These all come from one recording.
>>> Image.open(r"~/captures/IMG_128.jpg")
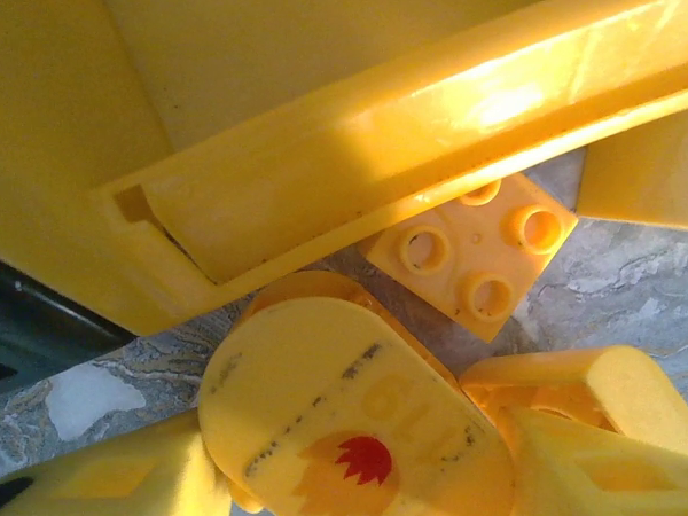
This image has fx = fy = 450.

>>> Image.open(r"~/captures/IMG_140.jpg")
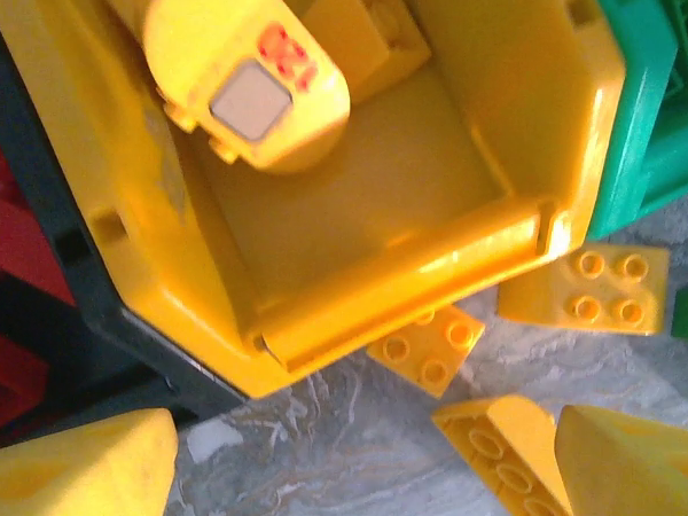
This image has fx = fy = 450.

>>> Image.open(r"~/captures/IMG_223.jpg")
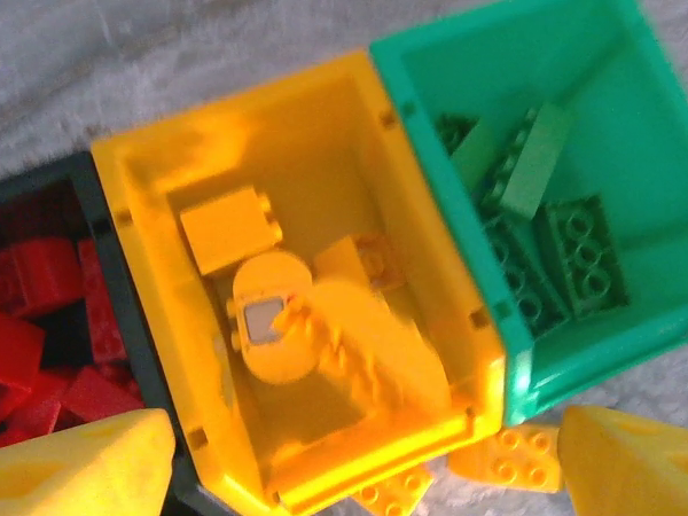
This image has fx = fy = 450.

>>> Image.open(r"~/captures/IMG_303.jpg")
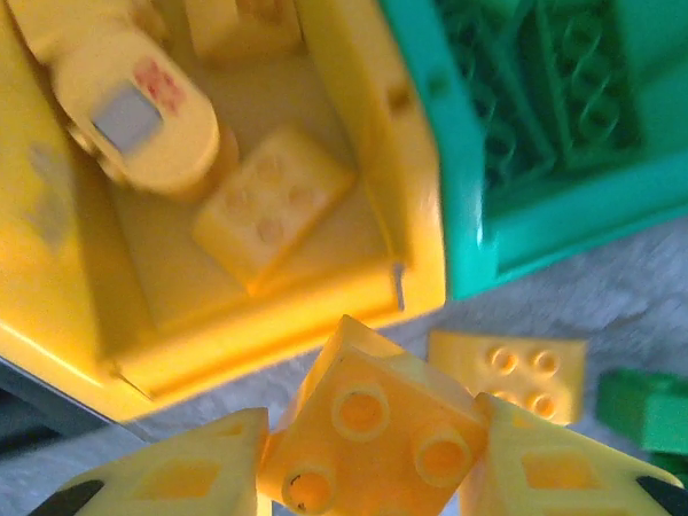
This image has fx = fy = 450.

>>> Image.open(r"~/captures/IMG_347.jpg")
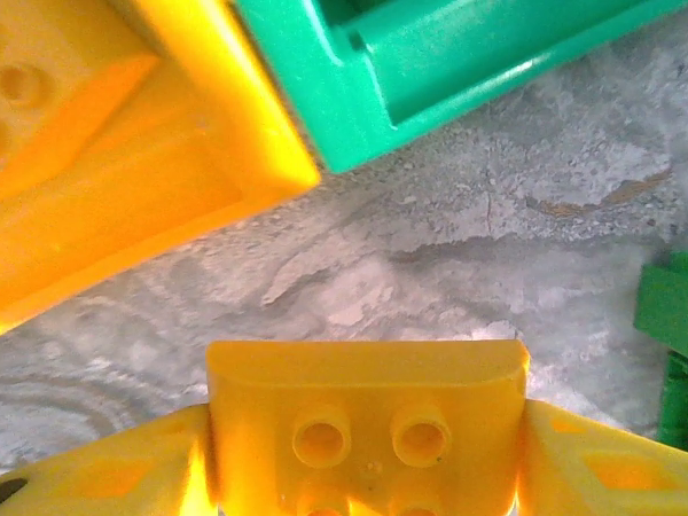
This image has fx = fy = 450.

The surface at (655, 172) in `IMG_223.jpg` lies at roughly 208 millimetres from the camera.
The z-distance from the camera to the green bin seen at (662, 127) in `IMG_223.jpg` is 196 millimetres.
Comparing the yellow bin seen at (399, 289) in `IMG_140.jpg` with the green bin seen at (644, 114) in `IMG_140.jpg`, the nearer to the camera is the green bin.
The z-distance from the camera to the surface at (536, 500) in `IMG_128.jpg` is 71 millimetres.
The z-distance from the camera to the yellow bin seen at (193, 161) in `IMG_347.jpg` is 85 millimetres.
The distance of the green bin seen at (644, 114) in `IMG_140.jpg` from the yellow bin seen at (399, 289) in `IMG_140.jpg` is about 77 millimetres.
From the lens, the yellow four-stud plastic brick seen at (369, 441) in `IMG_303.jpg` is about 75 millimetres away.
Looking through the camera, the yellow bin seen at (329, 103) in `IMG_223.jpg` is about 200 millimetres away.
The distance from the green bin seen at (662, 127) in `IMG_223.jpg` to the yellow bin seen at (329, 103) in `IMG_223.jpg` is 149 millimetres.
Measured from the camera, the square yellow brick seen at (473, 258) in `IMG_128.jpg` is 87 millimetres away.
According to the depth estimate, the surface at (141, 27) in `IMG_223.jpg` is 277 millimetres from the camera.
